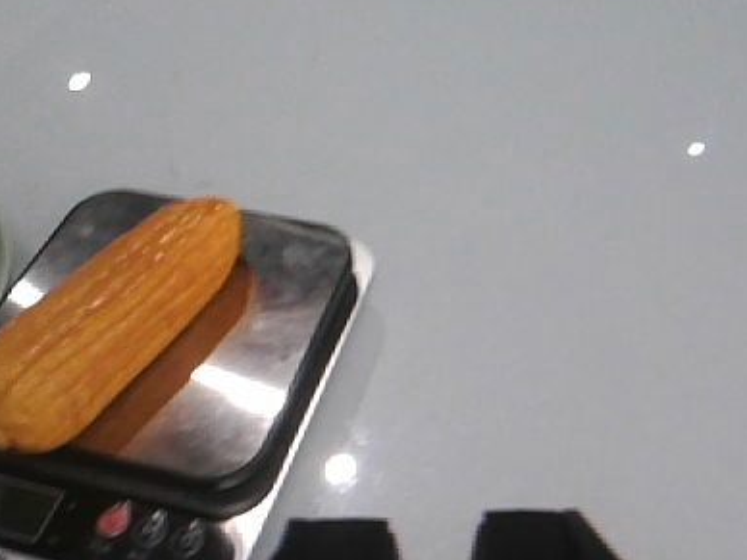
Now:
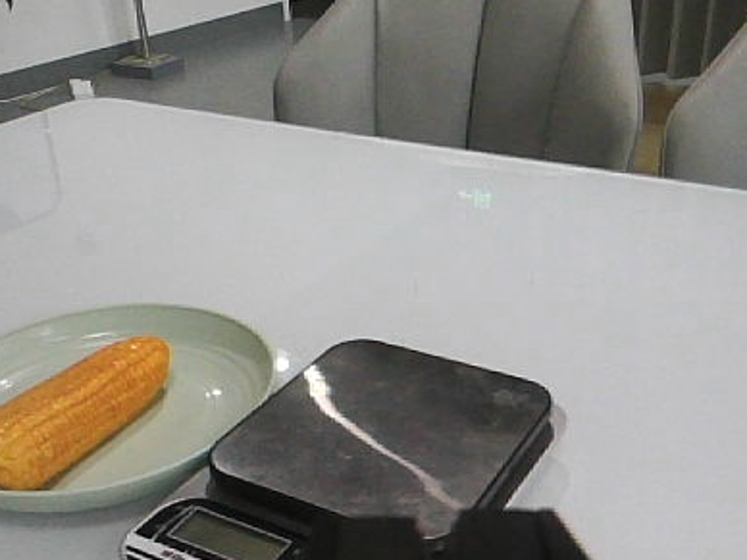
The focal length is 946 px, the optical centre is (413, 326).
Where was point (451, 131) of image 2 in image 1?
out of view
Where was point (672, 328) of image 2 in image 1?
[483, 101]
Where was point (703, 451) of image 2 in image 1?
[524, 268]
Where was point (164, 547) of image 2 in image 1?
out of view
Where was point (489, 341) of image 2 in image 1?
[277, 148]
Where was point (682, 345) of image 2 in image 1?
[495, 124]
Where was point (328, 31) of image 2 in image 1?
out of view
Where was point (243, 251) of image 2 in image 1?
out of view
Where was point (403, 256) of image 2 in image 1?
[160, 31]
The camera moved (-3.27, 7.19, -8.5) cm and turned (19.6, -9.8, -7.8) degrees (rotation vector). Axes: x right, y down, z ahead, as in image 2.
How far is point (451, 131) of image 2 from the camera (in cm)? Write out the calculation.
Match in image 1: out of view, so can't triangulate
Depth by eye ~ 129.4 cm
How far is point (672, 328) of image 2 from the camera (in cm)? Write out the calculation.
Match in image 1: (483, 101)
Lens distortion: small
With the camera's turn undone = (483, 101) rotated by (-19.6, 9.8, 7.8) degrees = (656, 450)
Parallax in y = 450 - 328 = 122 px
Pixels from centre = 450 - 326 = 124 px
Depth = (focal length * move down - pixels from centre * move ahead) / parallax = (946 * 7.19 - 124 * (-8.5)) / 122 = (6801.74 - (-1054)) / 122 = 7855.74 / 122 = 64.4 cm
